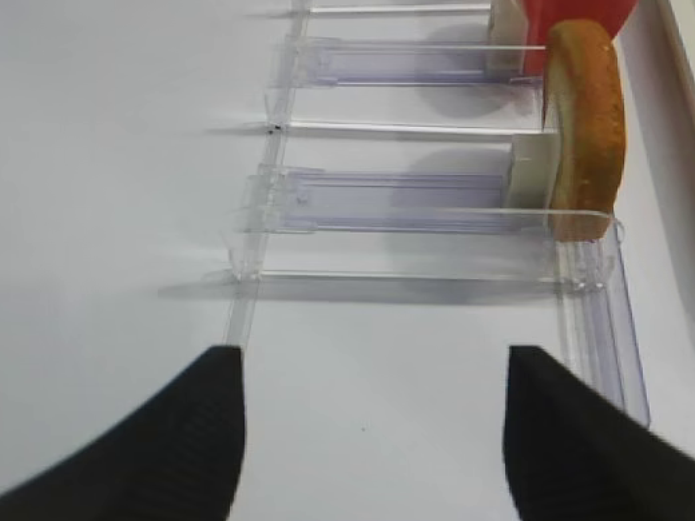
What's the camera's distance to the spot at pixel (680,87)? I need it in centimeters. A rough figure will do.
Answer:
~38 cm.
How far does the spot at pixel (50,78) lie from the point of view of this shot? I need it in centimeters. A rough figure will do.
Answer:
~43 cm.
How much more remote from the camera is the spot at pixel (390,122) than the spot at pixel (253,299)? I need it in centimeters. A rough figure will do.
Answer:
~6 cm.
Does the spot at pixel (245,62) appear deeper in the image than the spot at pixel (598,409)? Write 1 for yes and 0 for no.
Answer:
1
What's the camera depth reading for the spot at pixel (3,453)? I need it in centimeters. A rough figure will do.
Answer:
~29 cm.
